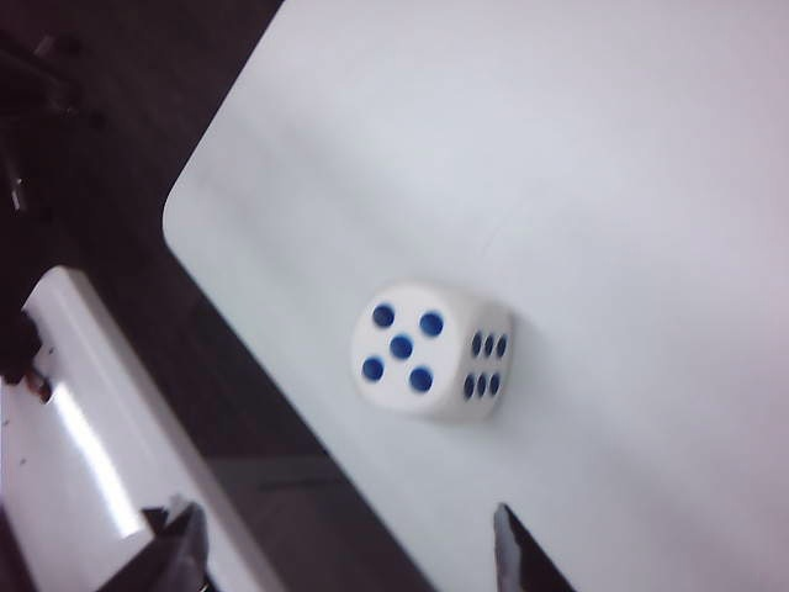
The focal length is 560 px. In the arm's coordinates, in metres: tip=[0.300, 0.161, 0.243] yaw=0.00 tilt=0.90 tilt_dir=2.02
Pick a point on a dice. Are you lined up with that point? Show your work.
Dice: at (432, 344)
Going straight down, the gripper lands at: (621, 456)
Offset right in the picture ~ -0.079 m
Offset up in the picture ~ 0.059 m
Picture right, in the arm's axes = (cos(yaw), sin(yaw)) = (cos(0.00), sin(0.00)) = (1.000, 0.000)
Picture up, in the arm's axes = (-sin(yaw), cos(yaw)) = (0.000, 1.000)
Move = offset right * picture right + offset up * picture up = -0.079 * (1.000, 0.000) + 0.059 * (0.000, 1.000) = (-0.079, 0.059) m
Goal = tip + move = (0.300, 0.161) + (-0.079, 0.059) = (0.221, 0.220) m
Length of the move = sqrt((-0.079)**2 + 0.059**2) = 0.099 m
Lined up (within 0.02 m)? 0.099 >= 0.02, so no
